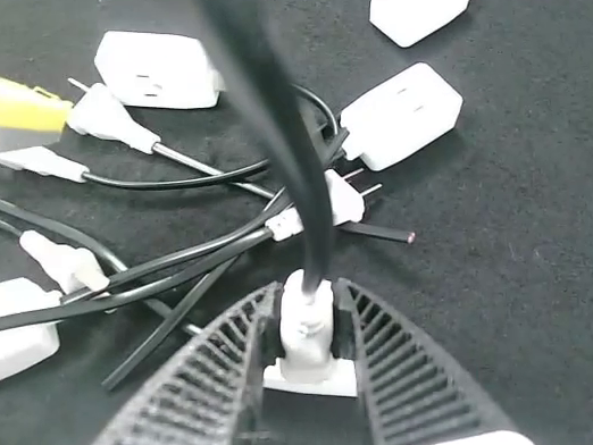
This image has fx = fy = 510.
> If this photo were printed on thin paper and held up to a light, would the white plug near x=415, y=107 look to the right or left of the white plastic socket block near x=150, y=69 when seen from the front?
right
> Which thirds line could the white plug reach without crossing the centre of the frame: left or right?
right
